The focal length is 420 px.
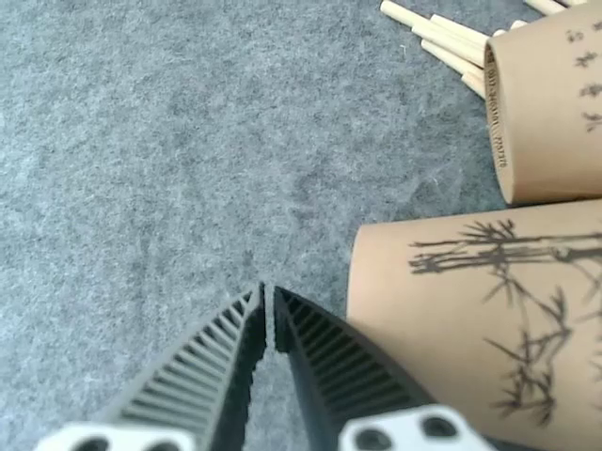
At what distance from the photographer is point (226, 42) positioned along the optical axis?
8.22 inches

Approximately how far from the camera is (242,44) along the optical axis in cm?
20.7

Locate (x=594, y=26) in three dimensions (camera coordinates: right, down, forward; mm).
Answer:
(75, -51, 107)

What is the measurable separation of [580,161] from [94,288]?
6.93 inches

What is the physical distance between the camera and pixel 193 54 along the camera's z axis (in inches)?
8.25

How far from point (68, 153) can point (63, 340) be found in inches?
3.44

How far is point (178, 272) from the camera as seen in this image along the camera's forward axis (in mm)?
172

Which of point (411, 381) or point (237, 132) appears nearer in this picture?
point (411, 381)

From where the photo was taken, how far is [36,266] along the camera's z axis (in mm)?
185

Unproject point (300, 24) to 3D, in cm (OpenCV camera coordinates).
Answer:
(0.1, -9.7, 20.5)

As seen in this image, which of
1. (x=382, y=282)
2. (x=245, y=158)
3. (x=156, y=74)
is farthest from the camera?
(x=156, y=74)

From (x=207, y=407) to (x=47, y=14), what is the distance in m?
0.25

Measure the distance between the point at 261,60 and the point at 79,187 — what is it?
0.10 meters

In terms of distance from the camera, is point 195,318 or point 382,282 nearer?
point 382,282

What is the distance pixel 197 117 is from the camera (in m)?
0.20

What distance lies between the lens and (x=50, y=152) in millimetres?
204

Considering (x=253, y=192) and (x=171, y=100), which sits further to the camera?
(x=171, y=100)

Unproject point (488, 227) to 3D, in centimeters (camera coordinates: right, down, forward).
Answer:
(4.6, 0.0, 10.4)

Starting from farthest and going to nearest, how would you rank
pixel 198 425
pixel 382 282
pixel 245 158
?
pixel 245 158 → pixel 382 282 → pixel 198 425

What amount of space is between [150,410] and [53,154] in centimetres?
16.5

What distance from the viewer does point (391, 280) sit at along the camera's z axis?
10.4cm

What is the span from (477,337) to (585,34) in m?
0.08

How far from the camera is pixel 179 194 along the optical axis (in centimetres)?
18.4
